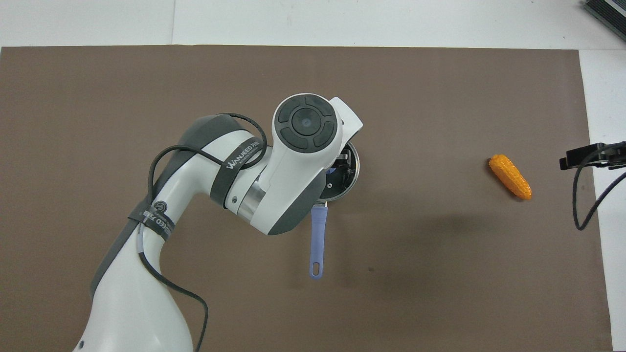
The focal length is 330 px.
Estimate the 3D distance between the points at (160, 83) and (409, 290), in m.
0.85
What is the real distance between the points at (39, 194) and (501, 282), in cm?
120.0
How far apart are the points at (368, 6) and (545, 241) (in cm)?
79.2
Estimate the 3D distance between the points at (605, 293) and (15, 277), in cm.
147.8
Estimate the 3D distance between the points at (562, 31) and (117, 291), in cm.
120.6
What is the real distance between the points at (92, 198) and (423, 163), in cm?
86.4
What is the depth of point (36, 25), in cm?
94.2
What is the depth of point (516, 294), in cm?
84.7
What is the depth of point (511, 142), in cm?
89.6
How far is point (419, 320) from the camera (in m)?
0.83
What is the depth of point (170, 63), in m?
0.92
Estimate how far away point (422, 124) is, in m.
0.90
